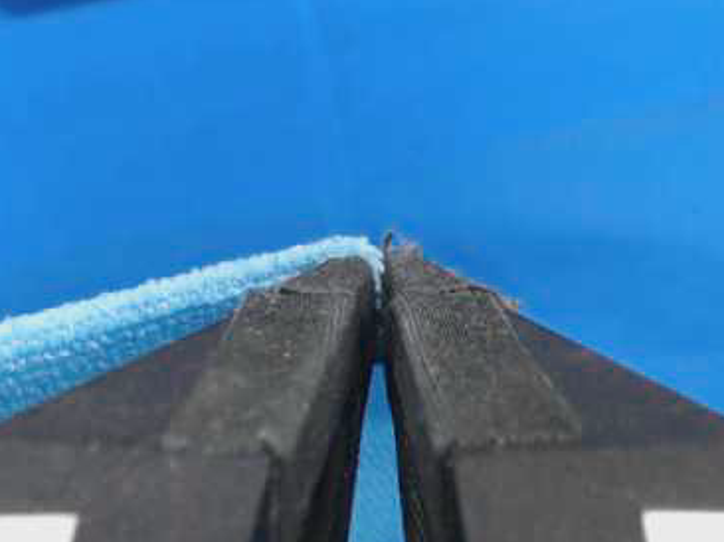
### i need the depth for the surface at 628,384
Report lengths in m. Round it.
0.11 meters.

### Where along the depth axis is the surface at 669,86, counting from the camera? Report lengths in m. Round it.
0.32 meters.

### Length of the straight line joining the surface at 388,287 and the surface at 558,20? Report lengths in m. Round it.
0.20 meters.

### Quick one: depth of the surface at 521,256? Report lengths in m. Round it.
0.30 meters.

### Can you tell how far the surface at 388,287 is from the camera? Report lengths in m. Round it.
0.15 meters.

### How far would I have to move to get from the surface at 256,155 to the surface at 521,256 in a straight line? Report lengths in m. Round it.
0.08 meters.

### How far does the camera sit from the surface at 68,143? Report lengths in m. Round it.
0.34 meters.

